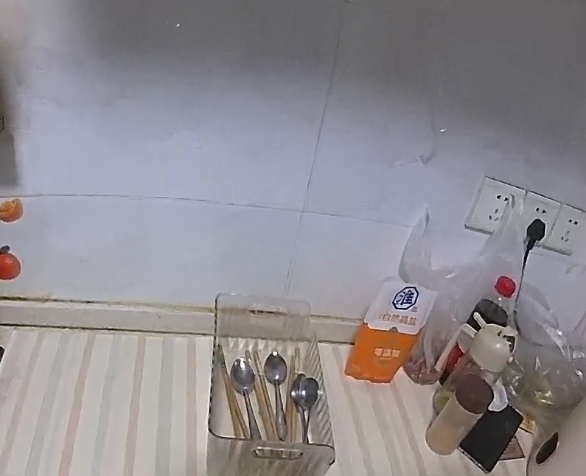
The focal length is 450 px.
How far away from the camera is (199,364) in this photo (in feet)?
2.120

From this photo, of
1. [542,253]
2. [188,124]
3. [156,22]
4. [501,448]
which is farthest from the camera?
[542,253]

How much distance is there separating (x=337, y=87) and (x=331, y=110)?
3.3 centimetres

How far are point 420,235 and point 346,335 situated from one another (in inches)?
8.47

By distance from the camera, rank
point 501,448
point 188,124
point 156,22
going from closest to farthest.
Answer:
point 156,22
point 188,124
point 501,448

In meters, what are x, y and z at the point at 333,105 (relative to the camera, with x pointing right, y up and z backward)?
(0.055, 0.169, -0.560)

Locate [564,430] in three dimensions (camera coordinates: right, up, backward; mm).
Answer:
(420, -250, -547)

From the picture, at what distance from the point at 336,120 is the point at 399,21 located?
0.159m

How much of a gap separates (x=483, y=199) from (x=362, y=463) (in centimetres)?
42.7

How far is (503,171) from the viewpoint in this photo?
0.638 metres

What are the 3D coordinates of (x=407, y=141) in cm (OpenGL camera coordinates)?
(15.6, 13.5, -59.8)

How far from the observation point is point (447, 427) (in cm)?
57.8

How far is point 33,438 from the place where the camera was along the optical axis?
46.3 cm

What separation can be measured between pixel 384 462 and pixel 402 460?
0.029 m

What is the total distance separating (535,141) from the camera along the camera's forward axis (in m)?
0.617

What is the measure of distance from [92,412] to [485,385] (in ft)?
1.779

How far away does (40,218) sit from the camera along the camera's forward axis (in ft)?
1.852

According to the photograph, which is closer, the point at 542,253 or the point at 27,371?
the point at 27,371

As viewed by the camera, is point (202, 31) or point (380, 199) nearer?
point (202, 31)

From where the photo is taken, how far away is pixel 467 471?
0.576 metres

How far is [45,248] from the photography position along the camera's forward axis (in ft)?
1.933

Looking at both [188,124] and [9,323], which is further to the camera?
[9,323]

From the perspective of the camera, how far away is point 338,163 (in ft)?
1.976
